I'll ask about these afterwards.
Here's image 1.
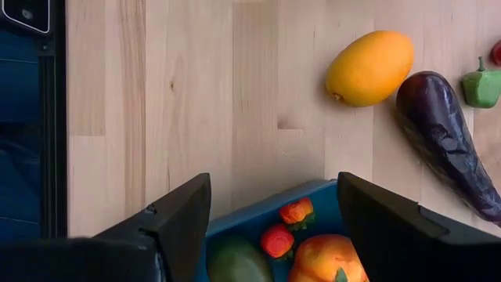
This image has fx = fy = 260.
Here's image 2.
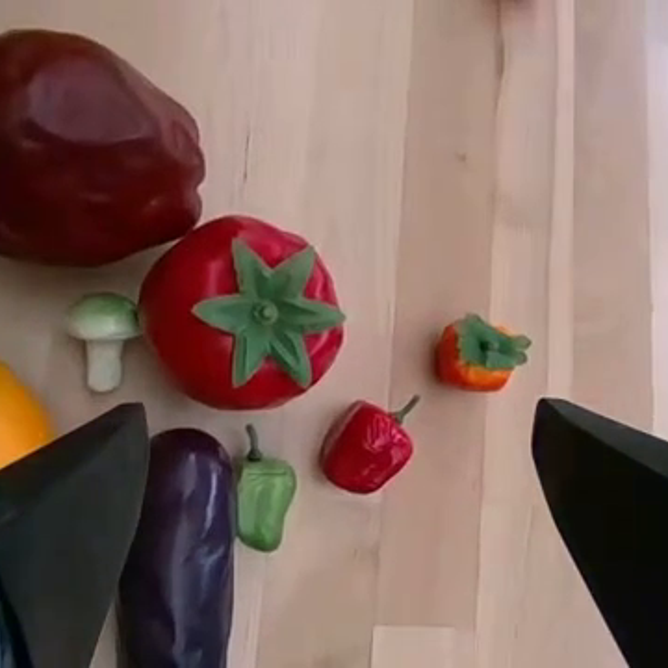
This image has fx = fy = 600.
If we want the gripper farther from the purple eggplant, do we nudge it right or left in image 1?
Left
